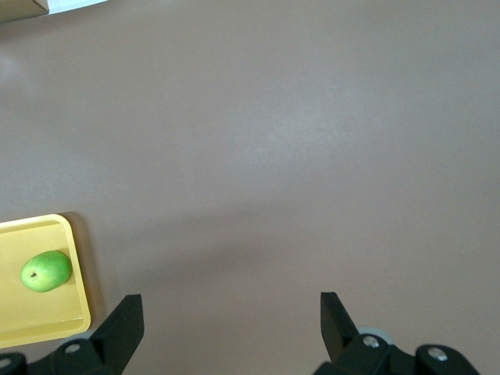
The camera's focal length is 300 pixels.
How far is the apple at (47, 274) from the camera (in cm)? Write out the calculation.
Actual size ≈ 7.5 cm
Edges: (37, 254), (54, 288)
Size in the image = √((54 − 37)² + (288 − 254)²) = 38 px
Depth = focal length × actual size ÷ size in the image = 300 × 7.5 ÷ 38 = 59.2 cm
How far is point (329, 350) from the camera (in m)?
0.13
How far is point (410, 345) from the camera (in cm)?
64.6
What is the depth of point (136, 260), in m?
0.65
